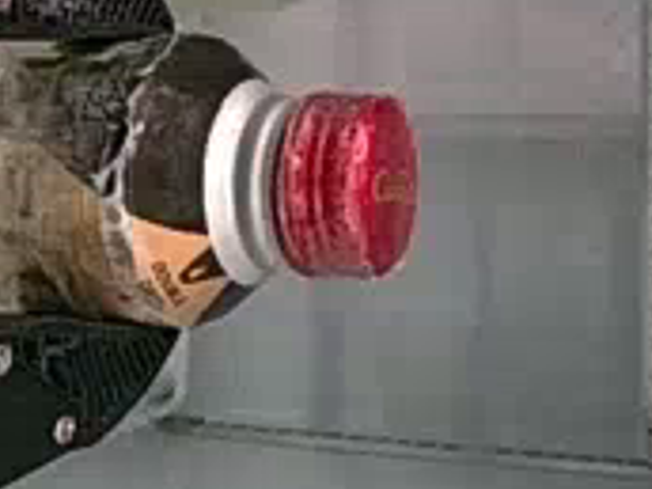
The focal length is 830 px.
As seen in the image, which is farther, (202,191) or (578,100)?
(578,100)

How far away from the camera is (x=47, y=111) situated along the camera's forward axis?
168mm

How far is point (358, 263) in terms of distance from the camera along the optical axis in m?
0.165

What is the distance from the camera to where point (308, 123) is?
163 mm

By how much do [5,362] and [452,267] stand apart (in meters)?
0.359

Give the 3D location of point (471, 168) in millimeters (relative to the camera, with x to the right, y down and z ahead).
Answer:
(86, -44, 475)

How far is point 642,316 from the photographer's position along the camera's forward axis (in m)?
0.443

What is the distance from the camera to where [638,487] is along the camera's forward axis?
39.5 cm

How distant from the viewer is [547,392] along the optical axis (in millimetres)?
461

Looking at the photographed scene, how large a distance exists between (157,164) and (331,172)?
0.033m

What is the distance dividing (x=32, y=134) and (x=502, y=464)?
0.333 m

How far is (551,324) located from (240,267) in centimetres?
32.6

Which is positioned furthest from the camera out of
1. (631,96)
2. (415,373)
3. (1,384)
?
(415,373)

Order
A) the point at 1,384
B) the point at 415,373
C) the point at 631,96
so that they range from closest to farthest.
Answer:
the point at 1,384, the point at 631,96, the point at 415,373

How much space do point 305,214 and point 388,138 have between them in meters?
0.023

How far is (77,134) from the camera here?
164 millimetres

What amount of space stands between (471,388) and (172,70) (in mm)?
351

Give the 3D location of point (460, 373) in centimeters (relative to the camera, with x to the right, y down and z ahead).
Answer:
(7.9, 7.4, 47.8)

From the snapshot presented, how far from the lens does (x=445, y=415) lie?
482 mm

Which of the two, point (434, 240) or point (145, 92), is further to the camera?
point (434, 240)

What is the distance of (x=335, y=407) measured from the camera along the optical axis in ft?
1.655

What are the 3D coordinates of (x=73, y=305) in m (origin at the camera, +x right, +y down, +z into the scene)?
(-0.050, 0.012, 0.176)

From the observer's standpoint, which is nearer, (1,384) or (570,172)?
(1,384)
